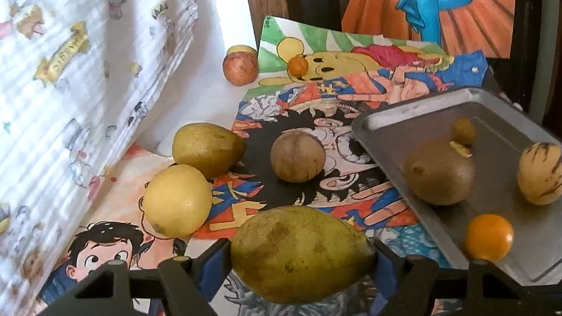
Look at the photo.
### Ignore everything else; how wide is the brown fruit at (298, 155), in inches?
My estimate is 1.9 inches.

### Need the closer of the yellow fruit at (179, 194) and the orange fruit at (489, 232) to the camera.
The orange fruit is closest.

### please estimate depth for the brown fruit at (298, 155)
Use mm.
That's 253 millimeters.

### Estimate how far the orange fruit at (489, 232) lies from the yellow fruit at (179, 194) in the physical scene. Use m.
It's about 0.221 meters.

